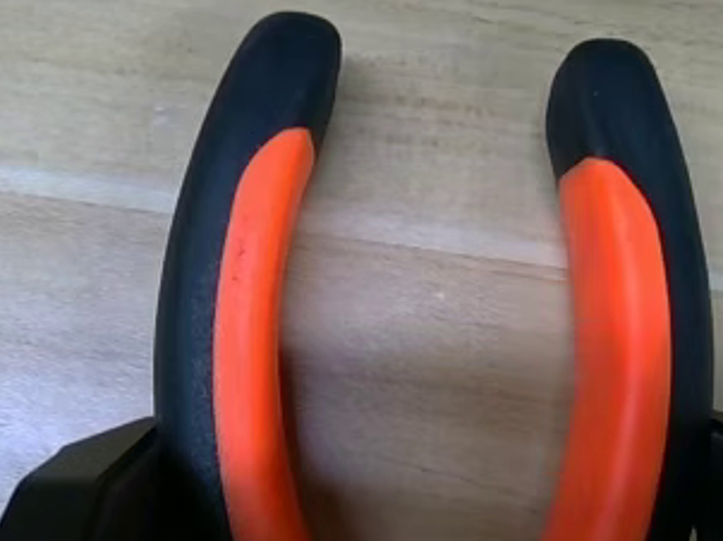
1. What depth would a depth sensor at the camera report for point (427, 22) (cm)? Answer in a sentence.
The scene depth at point (427, 22) is 12.4 centimeters.
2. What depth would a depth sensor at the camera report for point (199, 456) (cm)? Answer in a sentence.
The scene depth at point (199, 456) is 8.9 centimeters.
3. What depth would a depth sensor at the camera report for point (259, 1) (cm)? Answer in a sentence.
The scene depth at point (259, 1) is 12.4 centimeters.
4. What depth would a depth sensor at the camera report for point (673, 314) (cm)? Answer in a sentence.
The scene depth at point (673, 314) is 9.7 centimeters.
